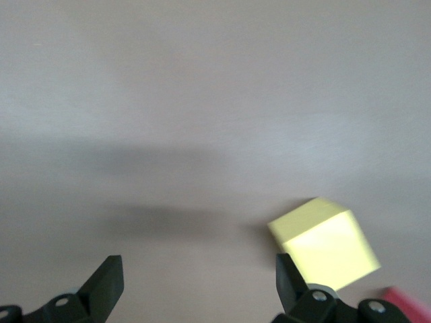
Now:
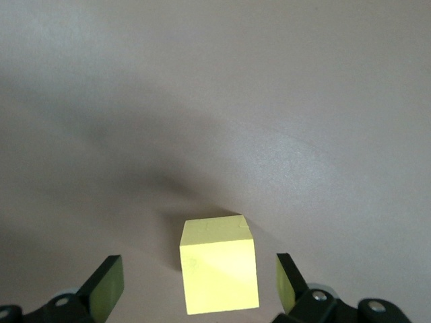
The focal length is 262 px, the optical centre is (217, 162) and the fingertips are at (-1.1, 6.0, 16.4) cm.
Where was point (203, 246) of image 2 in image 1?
[302, 236]
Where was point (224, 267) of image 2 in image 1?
[329, 246]
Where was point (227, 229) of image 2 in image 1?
[313, 213]
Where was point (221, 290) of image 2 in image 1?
[336, 266]
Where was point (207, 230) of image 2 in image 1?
[296, 222]
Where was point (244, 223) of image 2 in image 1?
[325, 202]
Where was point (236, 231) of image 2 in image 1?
[323, 212]
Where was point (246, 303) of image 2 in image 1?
[363, 269]
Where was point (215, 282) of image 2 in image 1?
[327, 262]
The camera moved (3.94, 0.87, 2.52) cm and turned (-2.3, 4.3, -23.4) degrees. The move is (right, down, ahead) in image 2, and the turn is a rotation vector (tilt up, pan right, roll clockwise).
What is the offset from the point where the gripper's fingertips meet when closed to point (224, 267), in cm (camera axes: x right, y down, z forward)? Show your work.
Match in image 1: (329, 246)
Lens distortion: small
With the camera's turn undone = (329, 246) rotated by (2.3, -4.3, 23.4) degrees = (267, 265)
Disparity in x = 267 - 224 = 43 px
Pixels from centre = 267 - 217 = 50 px
Depth = (focal length * move right - pixels from centre * move ahead) / disparity = (262 * 3.94 - 50 * 2.52) / 43 = (1032.28 - 126) / 43 = 906.28 / 43 = 21.1 cm
Right of the camera = (x - centre x) * depth / focal length = (224 - 217) * 21.1 / 262 = 0.6 cm
Down from the camera = (y - centre y) * depth / focal length = (267 - 162) * 21.1 / 262 = 8.5 cm
From the fingertips = (right, down, depth) - fingertips = (0.6, 8.5, 21.1) - (-1.1, 6.0, 16.4) = (1.7, 2.5, 4.7) cm
Would the fingertips close on that exact spot? no
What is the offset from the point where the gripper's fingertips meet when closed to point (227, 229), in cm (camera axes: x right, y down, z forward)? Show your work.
Match in image 1: (313, 213)
Lens distortion: small
With the camera's turn undone = (313, 213) rotated by (2.3, -4.3, 23.4) degrees = (266, 230)
Disparity in x = 266 - 227 = 39 px
Pixels from centre = 266 - 217 = 49 px
Depth = (focal length * move right - pixels from centre * move ahead) / disparity = (262 * 3.94 - 49 * 2.52) / 39 = (1032.28 - 123.48) / 39 = 908.8 / 39 = 23.3 cm
Right of the camera = (x - centre x) * depth / focal length = (227 - 217) * 23.3 / 262 = 0.9 cm
Down from the camera = (y - centre y) * depth / focal length = (229 - 162) * 23.3 / 262 = 6.0 cm
From the fingertips = (right, down, depth) - fingertips = (0.9, 6.0, 23.3) - (-1.1, 6.0, 16.4) = (2.0, 0.0, 6.9) cm
Would the fingertips close on that exact spot? no
